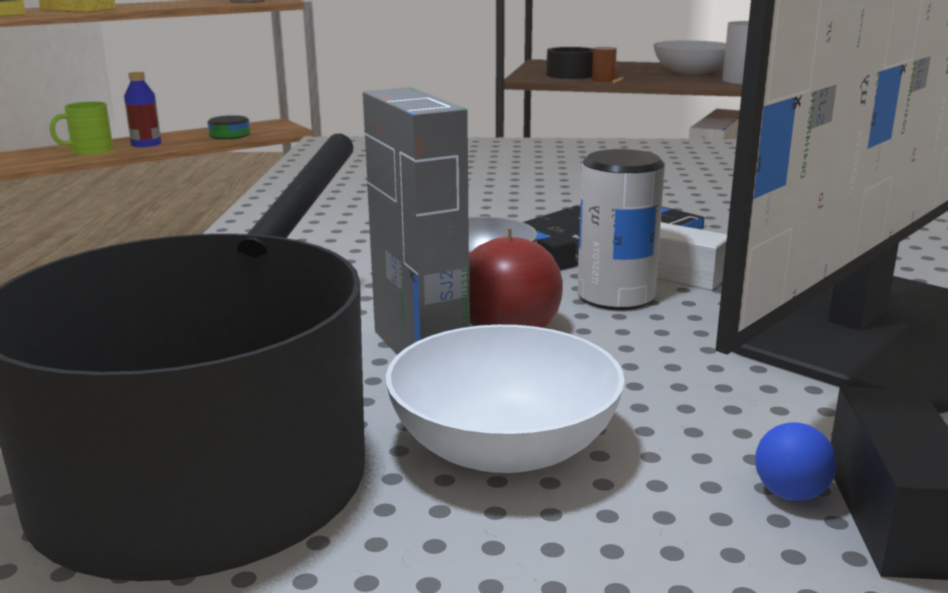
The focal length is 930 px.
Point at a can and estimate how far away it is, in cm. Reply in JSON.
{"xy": [620, 227], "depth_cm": 73.6}
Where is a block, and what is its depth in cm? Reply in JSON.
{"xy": [691, 256], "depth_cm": 80.6}
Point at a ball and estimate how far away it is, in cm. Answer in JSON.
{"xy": [795, 461], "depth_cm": 49.3}
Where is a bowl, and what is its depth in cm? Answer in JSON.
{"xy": [504, 395], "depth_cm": 61.2}
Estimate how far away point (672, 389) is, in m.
0.638
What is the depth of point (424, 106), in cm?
60.4
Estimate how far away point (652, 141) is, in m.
1.350
